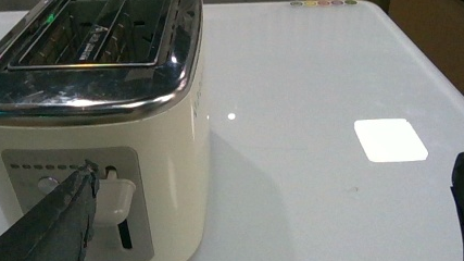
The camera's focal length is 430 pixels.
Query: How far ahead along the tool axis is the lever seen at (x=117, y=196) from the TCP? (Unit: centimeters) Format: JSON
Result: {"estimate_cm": 10.9}
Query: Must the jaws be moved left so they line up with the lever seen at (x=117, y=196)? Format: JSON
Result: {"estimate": true}
